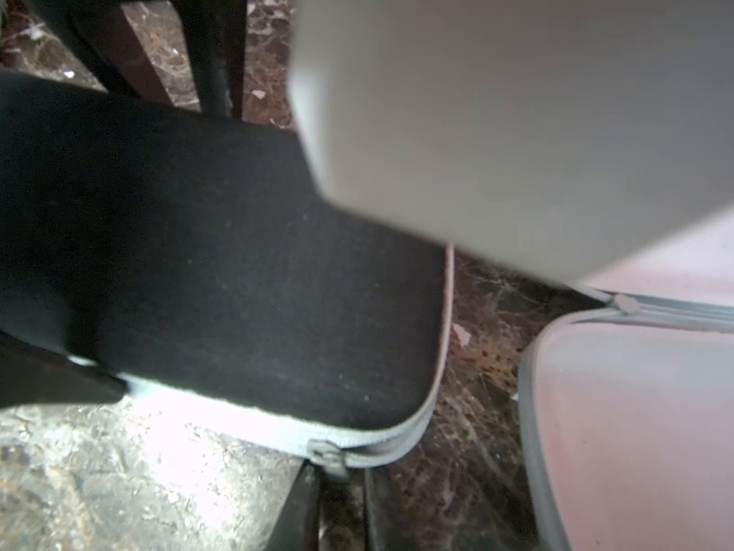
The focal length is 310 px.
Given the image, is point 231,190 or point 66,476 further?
point 66,476

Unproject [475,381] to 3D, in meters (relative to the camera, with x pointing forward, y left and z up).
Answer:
(0.113, -0.038, -0.035)

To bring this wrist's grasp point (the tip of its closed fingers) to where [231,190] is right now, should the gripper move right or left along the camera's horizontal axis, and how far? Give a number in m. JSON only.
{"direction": "left", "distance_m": 0.025}

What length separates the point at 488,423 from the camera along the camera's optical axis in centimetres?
10.9

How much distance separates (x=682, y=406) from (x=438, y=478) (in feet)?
0.267

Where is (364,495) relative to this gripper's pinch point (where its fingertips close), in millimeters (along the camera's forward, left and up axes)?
(-21, -8, 4)

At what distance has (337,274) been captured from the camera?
0.228 ft

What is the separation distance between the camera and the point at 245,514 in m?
0.097

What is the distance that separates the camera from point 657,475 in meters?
0.106

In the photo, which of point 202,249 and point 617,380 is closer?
point 202,249

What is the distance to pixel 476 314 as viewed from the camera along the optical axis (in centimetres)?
12.0

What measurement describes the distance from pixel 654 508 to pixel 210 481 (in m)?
0.143

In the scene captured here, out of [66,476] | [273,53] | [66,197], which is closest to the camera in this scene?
[66,197]

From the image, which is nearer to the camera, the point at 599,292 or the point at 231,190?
the point at 231,190

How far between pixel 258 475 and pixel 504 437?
8.5cm

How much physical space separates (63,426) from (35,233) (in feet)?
0.260

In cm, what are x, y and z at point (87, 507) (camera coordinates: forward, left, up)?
(9.6, 9.7, -7.5)

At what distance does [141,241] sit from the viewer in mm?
67

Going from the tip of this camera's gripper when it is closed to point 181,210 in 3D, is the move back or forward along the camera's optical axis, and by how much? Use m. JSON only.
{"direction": "back", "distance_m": 0.023}

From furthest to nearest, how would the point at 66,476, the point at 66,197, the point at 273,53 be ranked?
1. the point at 273,53
2. the point at 66,476
3. the point at 66,197

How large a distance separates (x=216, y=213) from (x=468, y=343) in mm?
93

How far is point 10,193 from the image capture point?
0.067 meters

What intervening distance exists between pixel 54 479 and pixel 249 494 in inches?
2.82

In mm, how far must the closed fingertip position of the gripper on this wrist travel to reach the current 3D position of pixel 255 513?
36

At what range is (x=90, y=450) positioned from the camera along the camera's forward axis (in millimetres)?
100

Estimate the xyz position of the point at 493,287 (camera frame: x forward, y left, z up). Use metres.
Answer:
(0.123, -0.047, -0.005)

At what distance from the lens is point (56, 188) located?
0.069 metres
